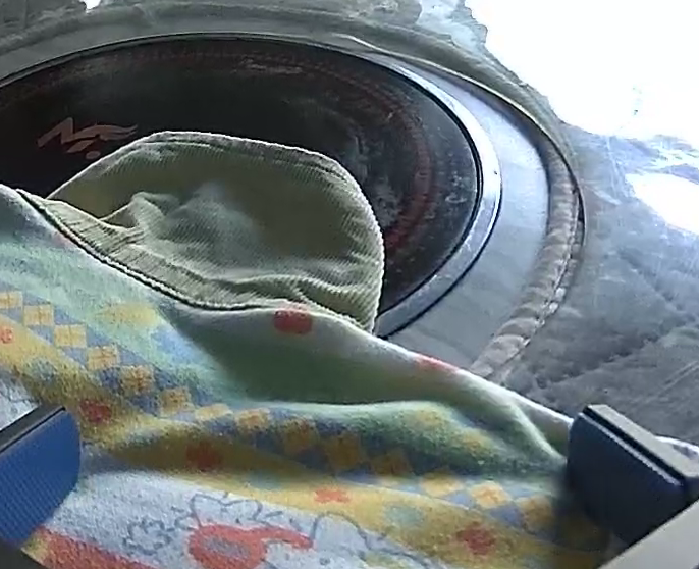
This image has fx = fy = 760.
Looking from the camera, how much further away is the patterned garment located at (161, 407) than the spot at (630, 525)?
=> 4.2 cm
Of the spot at (154, 178) and the spot at (160, 393), which one is farther from the camera?
=> the spot at (154, 178)
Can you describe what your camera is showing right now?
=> Between my two blue gripper fingers is a colourful patterned cloth, with a pale green ribbed fabric item behind it and a dark round surface with a shiny rim on a grey quilted covering.
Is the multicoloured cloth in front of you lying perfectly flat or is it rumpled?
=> It is rumpled, with soft folds and raised areas.
For this image, is the camera closer to the spot at (238, 341) or not, when compared with the spot at (309, 470)?
=> no
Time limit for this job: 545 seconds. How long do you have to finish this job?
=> I have 545 seconds to finish it.
Guess how far the spot at (471, 473) is from the lens.
=> 14.7 cm
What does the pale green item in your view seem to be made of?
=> It seems to be made of a ribbed fabric, like corduroy.
